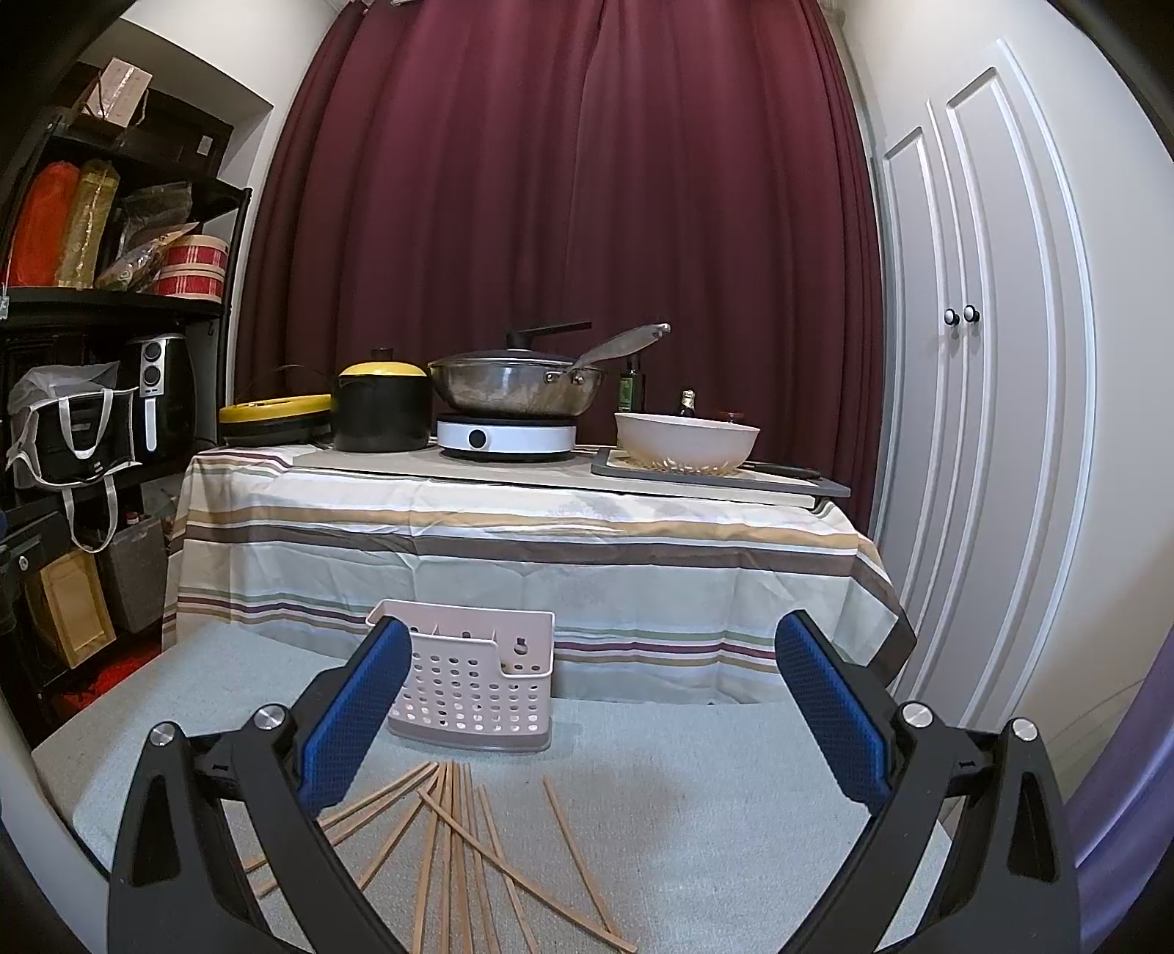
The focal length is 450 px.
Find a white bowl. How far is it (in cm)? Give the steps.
Location: (662, 442)
Opposite edges: (618, 438), (751, 451)
Span in pixels = sqrt((751 - 618)^2 + (451 - 438)^2) = 134 px
True span: about 21.2 cm
Depth = focal length * true span / span in pixels = 450 * 21.2 / 134 = 71.2 cm
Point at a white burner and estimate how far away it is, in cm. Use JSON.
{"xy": [491, 439], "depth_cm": 69.4}
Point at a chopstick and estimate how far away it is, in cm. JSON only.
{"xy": [503, 866], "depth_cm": 27.3}
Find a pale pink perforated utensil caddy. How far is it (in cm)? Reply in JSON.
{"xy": [478, 680], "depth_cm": 40.3}
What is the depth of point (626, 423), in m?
0.692
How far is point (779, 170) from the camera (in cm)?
88.8
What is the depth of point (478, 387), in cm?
68.3
